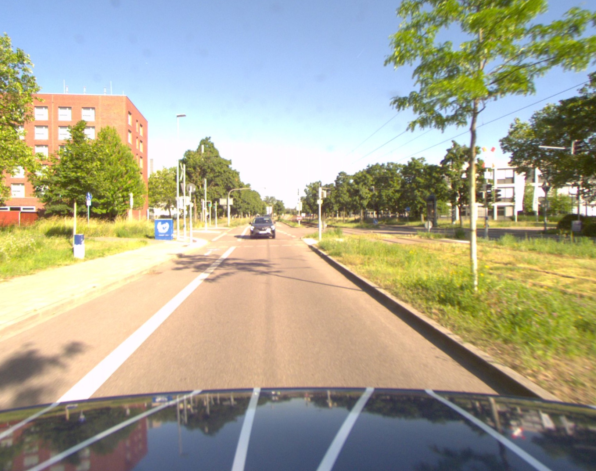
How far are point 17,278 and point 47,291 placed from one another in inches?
78.0

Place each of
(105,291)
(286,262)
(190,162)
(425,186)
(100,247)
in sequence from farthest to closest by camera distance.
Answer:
(425,186) > (190,162) > (100,247) > (286,262) > (105,291)

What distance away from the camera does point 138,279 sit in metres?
9.18

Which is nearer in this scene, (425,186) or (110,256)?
(110,256)

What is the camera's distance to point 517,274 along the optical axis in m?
9.29

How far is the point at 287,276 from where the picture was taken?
8.99 meters

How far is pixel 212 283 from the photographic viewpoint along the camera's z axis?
28.7 feet

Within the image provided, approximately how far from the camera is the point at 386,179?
7581 centimetres

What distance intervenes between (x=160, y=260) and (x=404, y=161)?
6763 cm

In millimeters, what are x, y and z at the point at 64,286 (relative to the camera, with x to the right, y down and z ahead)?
(-5688, 1235, 7520)

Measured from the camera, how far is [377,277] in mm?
7682

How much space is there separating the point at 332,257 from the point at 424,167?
175 feet

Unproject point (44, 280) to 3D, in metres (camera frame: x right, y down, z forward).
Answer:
(-6.70, 1.18, 8.09)

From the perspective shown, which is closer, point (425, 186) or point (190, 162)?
point (190, 162)

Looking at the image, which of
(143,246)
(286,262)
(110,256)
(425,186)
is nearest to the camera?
(286,262)

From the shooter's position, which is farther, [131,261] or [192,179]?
[192,179]

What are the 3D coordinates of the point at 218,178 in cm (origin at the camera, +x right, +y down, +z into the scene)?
(-1232, -855, 4903)

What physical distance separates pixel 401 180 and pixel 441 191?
21495 mm

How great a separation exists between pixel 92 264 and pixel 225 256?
5392 millimetres

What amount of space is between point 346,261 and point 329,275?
1517 millimetres

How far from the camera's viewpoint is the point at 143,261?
12.0 metres

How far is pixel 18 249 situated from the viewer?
36.2 feet

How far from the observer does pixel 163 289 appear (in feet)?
26.0
